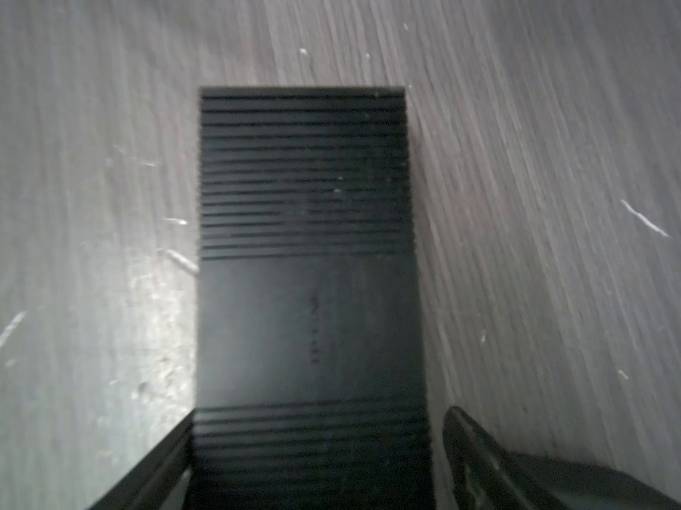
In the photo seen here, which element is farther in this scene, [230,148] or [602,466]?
[602,466]

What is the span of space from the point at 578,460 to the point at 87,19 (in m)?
0.25

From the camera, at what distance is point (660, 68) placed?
13.7cm

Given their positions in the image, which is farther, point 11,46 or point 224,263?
point 11,46

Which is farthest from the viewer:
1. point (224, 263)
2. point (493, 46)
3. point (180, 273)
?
point (493, 46)

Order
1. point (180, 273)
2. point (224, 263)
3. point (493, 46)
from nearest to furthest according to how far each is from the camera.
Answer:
point (224, 263) → point (180, 273) → point (493, 46)

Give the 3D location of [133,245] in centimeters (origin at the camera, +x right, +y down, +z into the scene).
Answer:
(-7.9, -0.3, 10.5)

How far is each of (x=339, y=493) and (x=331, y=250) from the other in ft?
0.20

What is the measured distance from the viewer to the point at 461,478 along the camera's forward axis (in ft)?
0.26

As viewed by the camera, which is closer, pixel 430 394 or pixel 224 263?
pixel 224 263

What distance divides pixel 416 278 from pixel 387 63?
9.3cm

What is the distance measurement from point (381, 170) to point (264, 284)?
48 millimetres

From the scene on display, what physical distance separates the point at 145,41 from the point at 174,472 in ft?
0.48

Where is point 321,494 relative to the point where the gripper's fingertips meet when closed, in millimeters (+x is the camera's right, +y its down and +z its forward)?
(0, 8, -18)

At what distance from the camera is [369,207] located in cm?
8.8

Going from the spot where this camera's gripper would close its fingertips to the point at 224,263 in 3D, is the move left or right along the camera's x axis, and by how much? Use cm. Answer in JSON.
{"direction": "left", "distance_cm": 2.9}

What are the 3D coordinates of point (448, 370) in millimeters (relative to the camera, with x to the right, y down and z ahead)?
(41, 41, 110)

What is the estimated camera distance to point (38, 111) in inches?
4.28

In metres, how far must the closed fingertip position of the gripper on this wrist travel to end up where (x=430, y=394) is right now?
0.04

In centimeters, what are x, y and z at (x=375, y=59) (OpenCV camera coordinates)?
(1.5, -7.9, 12.5)

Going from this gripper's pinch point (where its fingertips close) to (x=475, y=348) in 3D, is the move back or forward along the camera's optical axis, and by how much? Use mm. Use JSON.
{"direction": "forward", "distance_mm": 18}

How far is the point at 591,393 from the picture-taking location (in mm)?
114

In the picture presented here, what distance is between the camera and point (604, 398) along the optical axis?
0.11 m

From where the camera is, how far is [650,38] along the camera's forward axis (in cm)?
13.8

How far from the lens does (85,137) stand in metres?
0.11

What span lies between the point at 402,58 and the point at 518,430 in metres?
0.15

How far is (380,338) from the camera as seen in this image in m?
0.08
